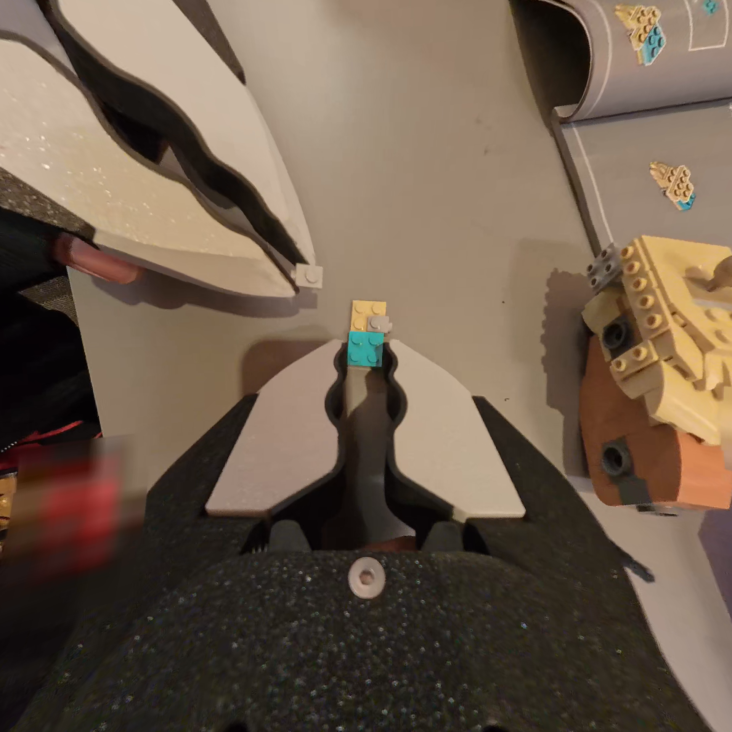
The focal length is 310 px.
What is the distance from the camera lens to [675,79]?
0.148 m

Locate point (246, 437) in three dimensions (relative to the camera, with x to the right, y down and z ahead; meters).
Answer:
(-0.031, 0.018, 0.079)

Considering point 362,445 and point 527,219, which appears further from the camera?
point 527,219

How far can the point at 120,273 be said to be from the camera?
0.102 meters

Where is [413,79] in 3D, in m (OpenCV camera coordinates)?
(0.027, -0.163, 0.175)

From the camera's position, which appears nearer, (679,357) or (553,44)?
(679,357)

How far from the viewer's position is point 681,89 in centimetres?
15.3

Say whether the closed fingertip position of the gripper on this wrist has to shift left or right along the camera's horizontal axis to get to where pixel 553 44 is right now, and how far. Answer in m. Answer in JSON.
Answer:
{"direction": "right", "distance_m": 0.110}

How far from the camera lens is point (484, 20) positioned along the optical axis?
7.20 inches

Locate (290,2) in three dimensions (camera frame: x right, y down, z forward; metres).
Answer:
(-0.045, -0.216, 0.182)

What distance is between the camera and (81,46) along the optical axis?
7.4 cm

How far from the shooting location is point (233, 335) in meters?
0.148

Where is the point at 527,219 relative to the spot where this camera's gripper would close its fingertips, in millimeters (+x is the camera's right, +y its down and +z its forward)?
(85, -68, 18)

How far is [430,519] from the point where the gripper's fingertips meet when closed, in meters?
0.088

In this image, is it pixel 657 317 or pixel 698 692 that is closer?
pixel 657 317

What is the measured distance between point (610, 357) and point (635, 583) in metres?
0.099

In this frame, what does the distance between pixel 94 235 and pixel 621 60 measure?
0.224m

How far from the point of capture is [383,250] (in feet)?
0.517

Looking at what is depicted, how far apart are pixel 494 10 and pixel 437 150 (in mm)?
105

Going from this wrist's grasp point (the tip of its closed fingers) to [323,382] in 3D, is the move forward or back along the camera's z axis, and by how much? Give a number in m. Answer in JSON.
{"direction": "back", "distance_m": 0.045}

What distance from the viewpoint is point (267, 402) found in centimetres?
9.1

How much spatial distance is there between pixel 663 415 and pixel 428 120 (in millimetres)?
179

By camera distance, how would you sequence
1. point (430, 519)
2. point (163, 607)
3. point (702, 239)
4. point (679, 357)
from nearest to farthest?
1. point (163, 607)
2. point (430, 519)
3. point (679, 357)
4. point (702, 239)

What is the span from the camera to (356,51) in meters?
0.177

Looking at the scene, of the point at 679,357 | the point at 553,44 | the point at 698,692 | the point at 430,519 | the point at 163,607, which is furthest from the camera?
the point at 553,44

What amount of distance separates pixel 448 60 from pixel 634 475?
232mm

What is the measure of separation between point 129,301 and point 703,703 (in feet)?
1.004
